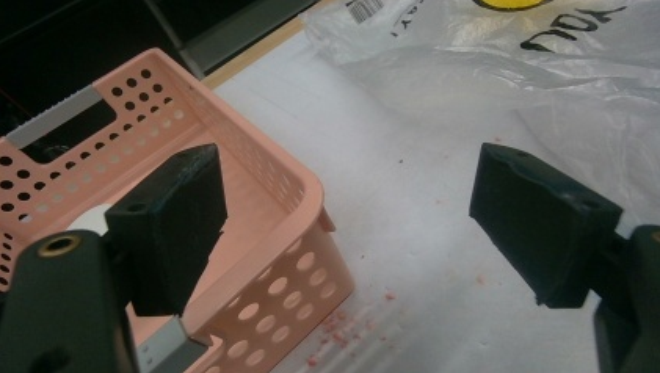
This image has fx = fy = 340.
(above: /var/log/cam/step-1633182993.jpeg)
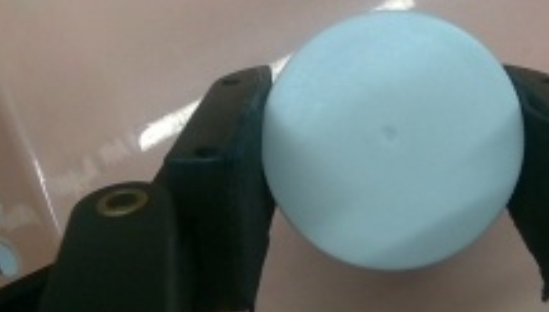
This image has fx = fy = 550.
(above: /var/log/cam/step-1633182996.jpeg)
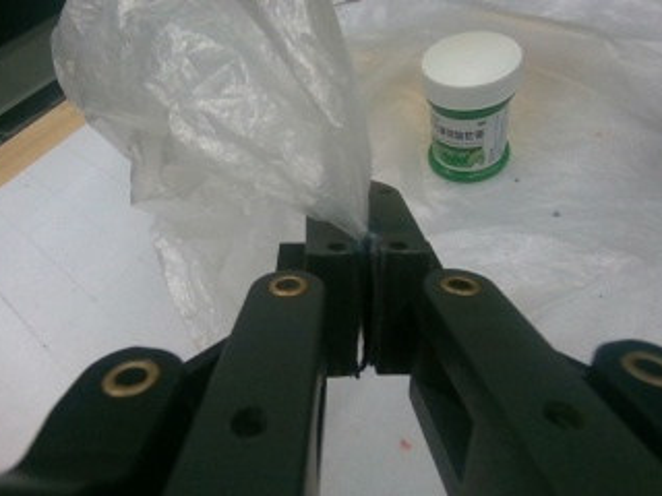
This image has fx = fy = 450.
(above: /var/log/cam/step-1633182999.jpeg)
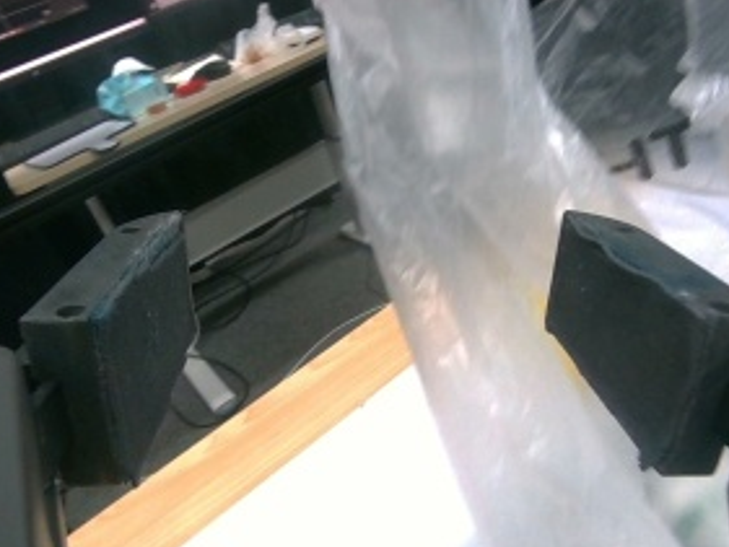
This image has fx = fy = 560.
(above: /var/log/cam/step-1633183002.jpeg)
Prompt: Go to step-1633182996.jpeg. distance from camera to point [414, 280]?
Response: 130 millimeters.

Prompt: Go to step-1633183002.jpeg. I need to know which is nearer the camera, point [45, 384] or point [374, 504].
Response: Point [45, 384].

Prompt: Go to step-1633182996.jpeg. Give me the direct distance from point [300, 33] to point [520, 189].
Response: 79 millimeters.

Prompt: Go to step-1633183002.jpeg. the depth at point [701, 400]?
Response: 79 millimeters.

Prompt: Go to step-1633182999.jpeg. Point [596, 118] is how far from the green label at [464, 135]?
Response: 79 millimeters.

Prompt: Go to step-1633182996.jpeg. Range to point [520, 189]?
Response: 83 millimeters.

